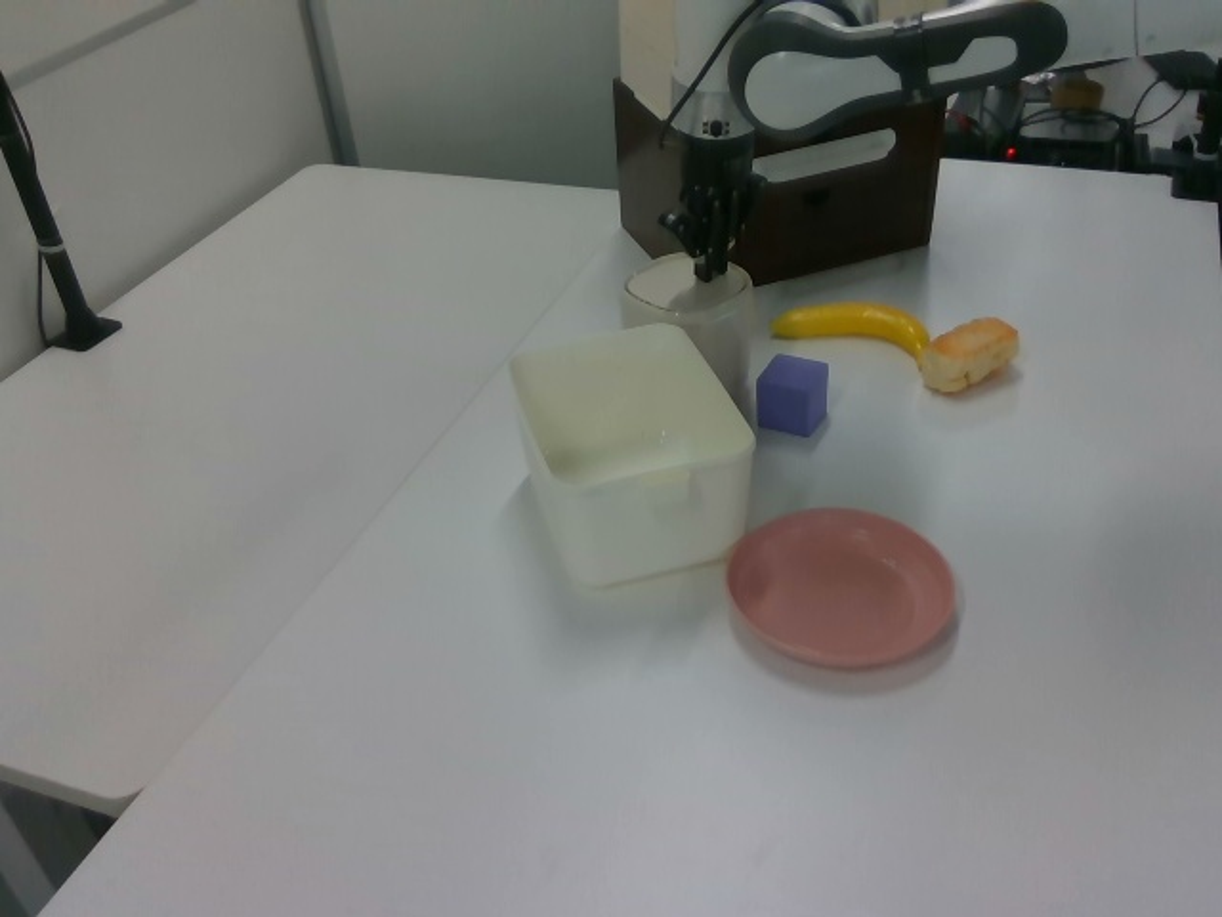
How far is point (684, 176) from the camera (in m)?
1.149
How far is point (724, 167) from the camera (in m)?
1.120
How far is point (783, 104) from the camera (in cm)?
94.4
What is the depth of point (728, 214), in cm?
120.3
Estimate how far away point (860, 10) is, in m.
0.988
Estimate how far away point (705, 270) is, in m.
1.233
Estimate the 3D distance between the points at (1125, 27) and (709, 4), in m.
0.334
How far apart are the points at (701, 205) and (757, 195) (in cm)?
8.1
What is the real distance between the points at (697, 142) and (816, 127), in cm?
17.5
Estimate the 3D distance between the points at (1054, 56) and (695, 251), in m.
0.405
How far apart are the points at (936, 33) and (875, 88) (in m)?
0.061
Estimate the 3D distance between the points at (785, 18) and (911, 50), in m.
0.108
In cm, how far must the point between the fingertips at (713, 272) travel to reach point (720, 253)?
2.3
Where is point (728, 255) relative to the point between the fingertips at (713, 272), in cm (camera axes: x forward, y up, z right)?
-1.7, 1.6, 1.5
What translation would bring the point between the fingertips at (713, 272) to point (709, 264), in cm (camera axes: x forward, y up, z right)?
-2.9, 0.3, -0.7
